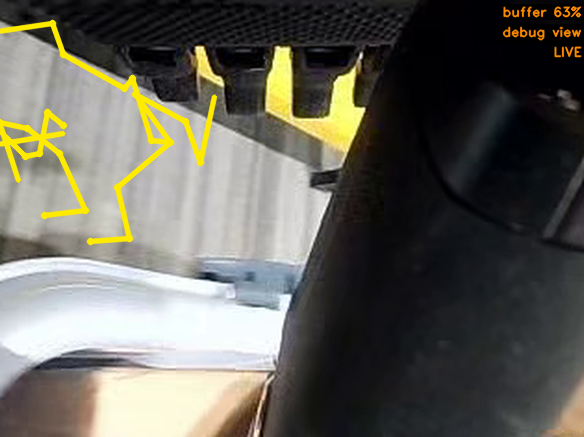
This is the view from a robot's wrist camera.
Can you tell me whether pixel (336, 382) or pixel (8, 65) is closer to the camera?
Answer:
Pixel (336, 382)
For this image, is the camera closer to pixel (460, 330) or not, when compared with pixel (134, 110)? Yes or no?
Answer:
Yes
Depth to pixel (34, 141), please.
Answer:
24 inches
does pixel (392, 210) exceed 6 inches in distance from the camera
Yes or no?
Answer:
No
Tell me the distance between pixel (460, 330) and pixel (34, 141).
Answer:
24 inches
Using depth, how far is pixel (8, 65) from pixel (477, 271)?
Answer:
25 inches
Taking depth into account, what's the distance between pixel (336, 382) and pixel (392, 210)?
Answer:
1 inch
